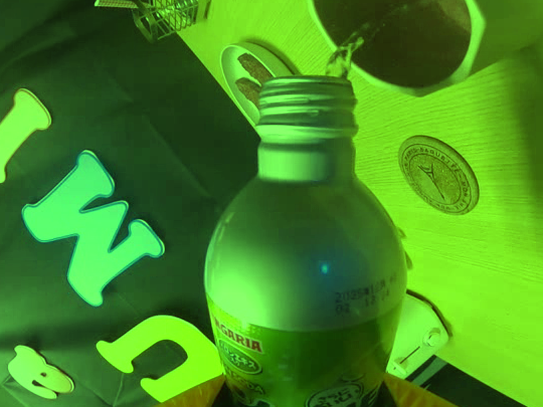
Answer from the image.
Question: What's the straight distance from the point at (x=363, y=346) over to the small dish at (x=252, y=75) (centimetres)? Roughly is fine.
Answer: 47 cm.

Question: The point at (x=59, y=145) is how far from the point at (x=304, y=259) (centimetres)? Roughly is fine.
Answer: 84 cm.

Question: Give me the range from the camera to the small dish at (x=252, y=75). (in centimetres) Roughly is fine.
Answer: 46 cm.

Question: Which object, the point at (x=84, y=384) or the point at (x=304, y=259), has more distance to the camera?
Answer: The point at (x=84, y=384).

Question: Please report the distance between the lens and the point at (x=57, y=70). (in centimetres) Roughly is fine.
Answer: 67 cm.

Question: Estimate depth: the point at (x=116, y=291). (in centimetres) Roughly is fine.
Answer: 73 cm.

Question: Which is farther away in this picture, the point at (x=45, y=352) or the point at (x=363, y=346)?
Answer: The point at (x=45, y=352).

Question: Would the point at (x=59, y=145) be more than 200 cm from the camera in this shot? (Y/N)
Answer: N.

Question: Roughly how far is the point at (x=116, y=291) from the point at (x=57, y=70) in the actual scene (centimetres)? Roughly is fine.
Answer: 69 cm.

